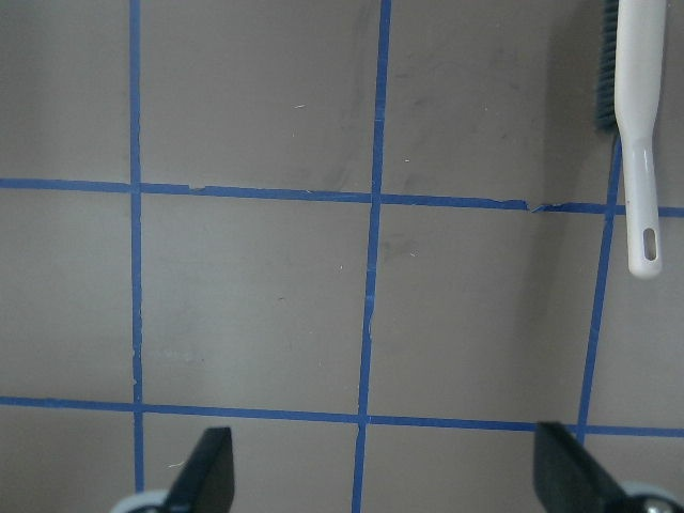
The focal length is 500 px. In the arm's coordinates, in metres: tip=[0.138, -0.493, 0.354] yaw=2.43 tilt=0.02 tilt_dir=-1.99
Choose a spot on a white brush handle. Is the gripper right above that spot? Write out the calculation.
White brush handle: at (639, 16)
Where the gripper would land: (360, 283)
Offset right in the picture ~ 0.241 m
Offset up in the picture ~ 0.234 m
Picture right, in the arm's axes = (cos(yaw), sin(yaw)) = (cos(2.43), sin(2.43)) = (-0.757, 0.653)
Picture up, in the arm's axes = (-sin(yaw), cos(yaw)) = (-0.653, -0.757)
Move = offset right * picture right + offset up * picture up = 0.241 * (-0.757, 0.653) + 0.234 * (-0.653, -0.757) = (-0.335, -0.020) m
Target = tip + move = (0.138, -0.493) + (-0.335, -0.020) = (-0.197, -0.513) m
Distance to move = sqrt((-0.335)**2 + (-0.020)**2) = 0.336 m
Lined up (within 0.02 m)? 0.336 >= 0.02, so no
